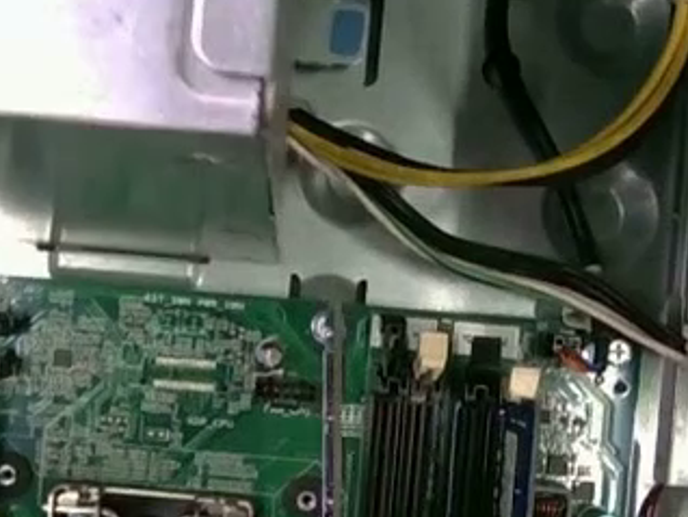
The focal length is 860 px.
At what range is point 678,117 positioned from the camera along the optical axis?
0.779 feet

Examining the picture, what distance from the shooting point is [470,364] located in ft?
0.668

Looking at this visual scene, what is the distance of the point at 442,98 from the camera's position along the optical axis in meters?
0.234

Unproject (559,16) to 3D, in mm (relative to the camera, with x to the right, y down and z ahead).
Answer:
(57, -64, 238)

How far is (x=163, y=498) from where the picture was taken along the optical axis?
0.207 m

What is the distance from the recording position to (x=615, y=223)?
23.4cm

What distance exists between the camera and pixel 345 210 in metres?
0.228

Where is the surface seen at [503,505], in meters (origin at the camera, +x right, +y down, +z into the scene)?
(0.037, 0.057, 0.198)

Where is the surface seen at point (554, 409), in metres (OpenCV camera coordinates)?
(0.053, 0.038, 0.218)

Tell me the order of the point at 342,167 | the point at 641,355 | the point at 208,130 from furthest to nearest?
the point at 641,355
the point at 342,167
the point at 208,130

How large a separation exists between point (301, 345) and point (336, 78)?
0.236 feet

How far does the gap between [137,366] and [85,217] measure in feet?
0.221

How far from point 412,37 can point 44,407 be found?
5.35 inches

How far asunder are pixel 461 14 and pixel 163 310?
4.37 inches

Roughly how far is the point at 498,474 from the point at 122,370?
96mm

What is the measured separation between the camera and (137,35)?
73 millimetres

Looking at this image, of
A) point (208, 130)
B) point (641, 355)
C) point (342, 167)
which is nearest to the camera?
point (208, 130)

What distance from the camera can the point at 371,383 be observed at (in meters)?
0.214

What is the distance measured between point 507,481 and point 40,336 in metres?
0.119

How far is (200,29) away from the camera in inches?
2.90

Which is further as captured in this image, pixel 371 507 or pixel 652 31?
pixel 652 31

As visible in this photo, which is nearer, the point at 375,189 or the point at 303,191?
the point at 375,189

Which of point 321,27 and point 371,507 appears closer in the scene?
point 371,507
